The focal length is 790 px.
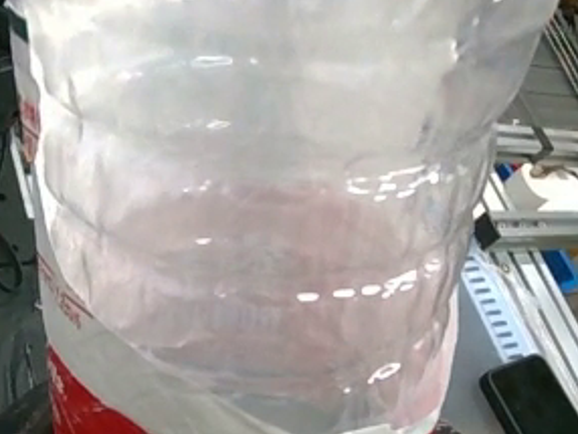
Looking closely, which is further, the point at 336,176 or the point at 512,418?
the point at 512,418

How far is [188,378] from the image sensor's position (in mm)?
76

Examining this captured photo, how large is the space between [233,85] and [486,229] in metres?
0.72

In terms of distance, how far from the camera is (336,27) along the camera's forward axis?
6.8 centimetres

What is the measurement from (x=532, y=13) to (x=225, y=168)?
32 mm

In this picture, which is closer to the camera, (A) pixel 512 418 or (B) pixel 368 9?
(B) pixel 368 9

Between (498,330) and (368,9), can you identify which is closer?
(368,9)

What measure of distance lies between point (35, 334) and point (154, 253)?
434mm

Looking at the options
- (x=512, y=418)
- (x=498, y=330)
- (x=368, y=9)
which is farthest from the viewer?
(x=498, y=330)

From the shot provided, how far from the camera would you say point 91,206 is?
0.07 meters

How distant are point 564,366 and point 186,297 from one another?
2.330 feet

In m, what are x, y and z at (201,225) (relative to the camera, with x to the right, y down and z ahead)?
(-0.008, 0.001, 0.072)

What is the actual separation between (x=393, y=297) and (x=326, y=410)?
0.51 inches

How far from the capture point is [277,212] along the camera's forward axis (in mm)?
72

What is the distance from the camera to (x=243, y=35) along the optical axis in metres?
0.07

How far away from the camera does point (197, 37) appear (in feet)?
0.23

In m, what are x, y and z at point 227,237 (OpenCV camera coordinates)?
(-0.006, 0.002, 0.072)

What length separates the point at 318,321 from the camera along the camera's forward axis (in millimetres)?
75

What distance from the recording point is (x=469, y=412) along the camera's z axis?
63.3 cm

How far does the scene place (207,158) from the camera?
0.232 feet

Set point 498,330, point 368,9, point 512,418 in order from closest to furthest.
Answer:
1. point 368,9
2. point 512,418
3. point 498,330

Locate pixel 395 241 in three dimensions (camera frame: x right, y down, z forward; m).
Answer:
(0.010, 0.002, 0.075)
